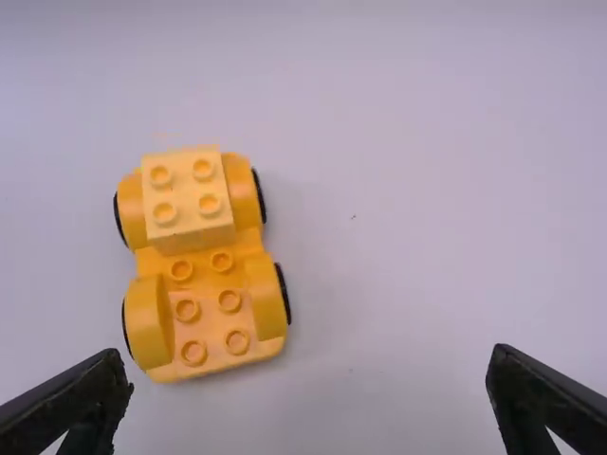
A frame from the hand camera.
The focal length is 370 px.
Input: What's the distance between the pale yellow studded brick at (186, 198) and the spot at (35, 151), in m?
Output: Roughly 0.111 metres.
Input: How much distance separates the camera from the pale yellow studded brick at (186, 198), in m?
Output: Roughly 0.141 metres.
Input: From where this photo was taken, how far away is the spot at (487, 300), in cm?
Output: Roughly 17.3 centimetres.
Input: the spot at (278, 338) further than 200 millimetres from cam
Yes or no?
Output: No.
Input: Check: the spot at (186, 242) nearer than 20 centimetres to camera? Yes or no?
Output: Yes.
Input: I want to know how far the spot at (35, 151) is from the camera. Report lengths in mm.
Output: Roughly 191 millimetres.
